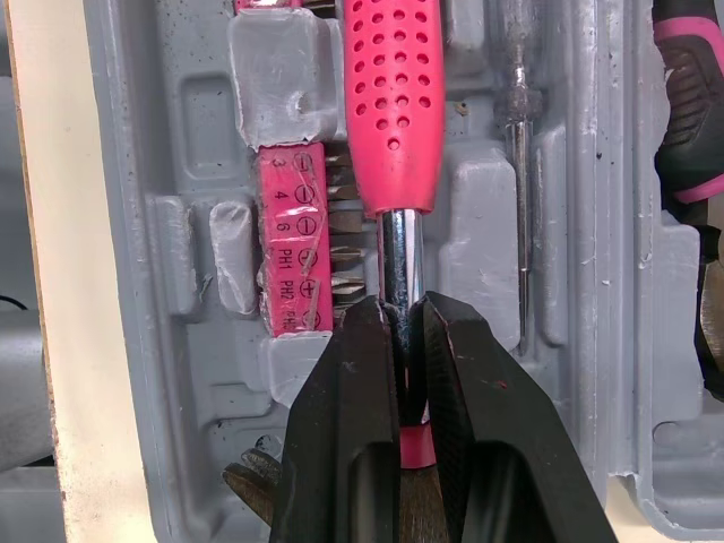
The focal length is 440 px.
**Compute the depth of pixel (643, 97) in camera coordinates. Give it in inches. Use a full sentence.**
Pixel (643, 97) lies at roughly 4.1 in from the camera.

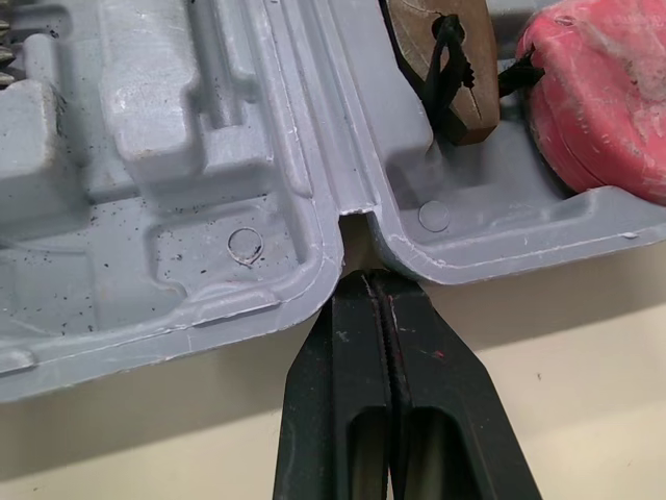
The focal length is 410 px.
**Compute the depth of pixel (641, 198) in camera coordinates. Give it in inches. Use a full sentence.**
Pixel (641, 198) lies at roughly 3.6 in from the camera.

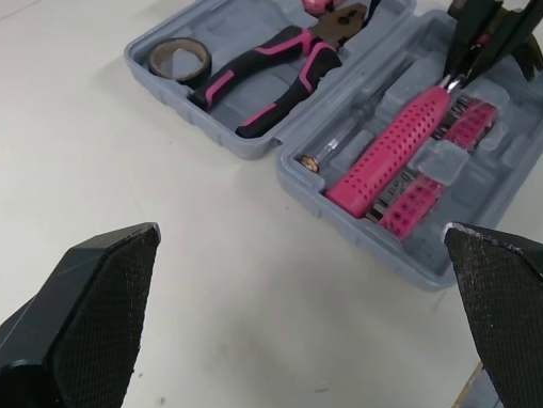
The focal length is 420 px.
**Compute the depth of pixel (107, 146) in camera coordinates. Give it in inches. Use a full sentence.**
Pixel (107, 146) lies at roughly 10.1 in from the camera.

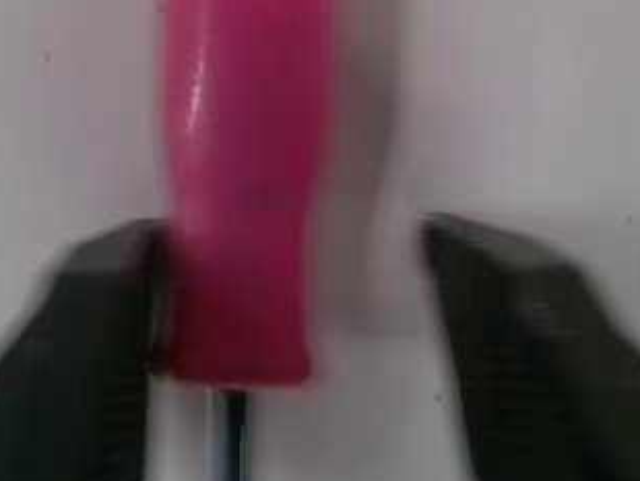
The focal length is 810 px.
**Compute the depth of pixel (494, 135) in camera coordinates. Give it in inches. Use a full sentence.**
Pixel (494, 135) lies at roughly 3.9 in from the camera.

